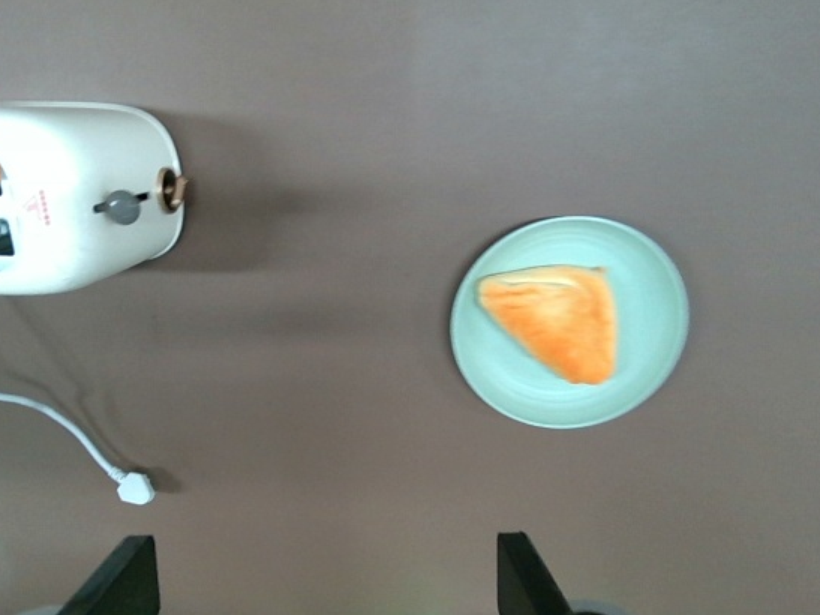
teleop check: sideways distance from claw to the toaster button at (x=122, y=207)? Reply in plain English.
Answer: 162 mm left to line up with the toaster button at (x=122, y=207).
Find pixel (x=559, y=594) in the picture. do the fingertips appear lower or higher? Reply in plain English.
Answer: The fingertips are higher in the picture.
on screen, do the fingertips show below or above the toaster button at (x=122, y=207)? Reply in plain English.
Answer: The fingertips appear below the toaster button at (x=122, y=207) in the image.
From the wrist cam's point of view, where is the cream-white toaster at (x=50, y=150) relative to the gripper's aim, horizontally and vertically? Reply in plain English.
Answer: 199 mm left and 141 mm up in the gripper's own frame.
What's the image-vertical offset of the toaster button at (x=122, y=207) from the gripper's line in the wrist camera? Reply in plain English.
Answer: Roughly 106 mm up.
